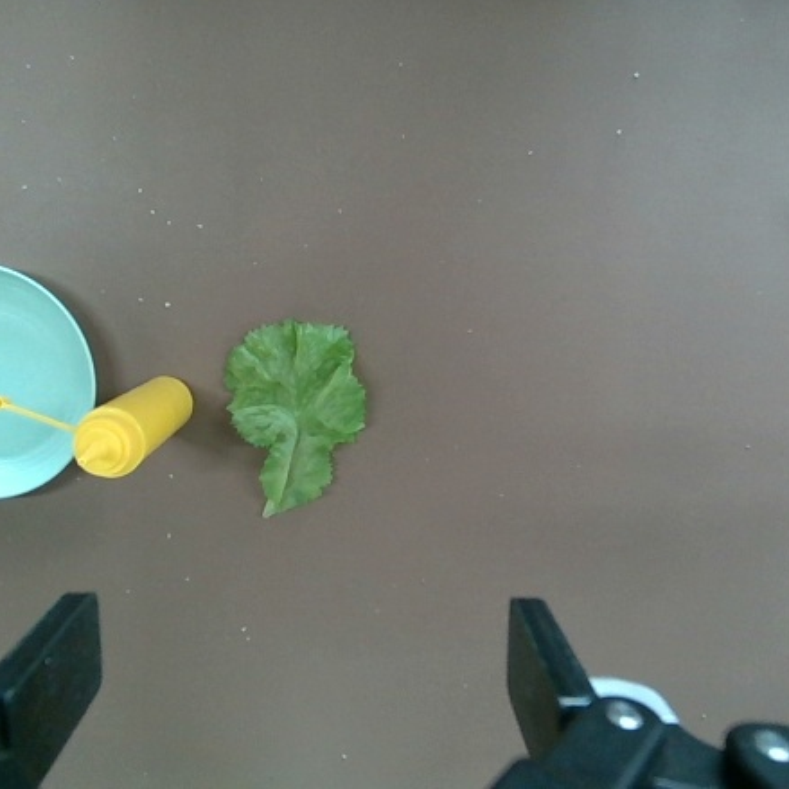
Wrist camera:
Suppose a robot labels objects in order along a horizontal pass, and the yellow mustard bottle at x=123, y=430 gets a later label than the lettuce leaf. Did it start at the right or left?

Right

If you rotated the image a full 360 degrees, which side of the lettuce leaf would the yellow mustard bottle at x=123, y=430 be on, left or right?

Left

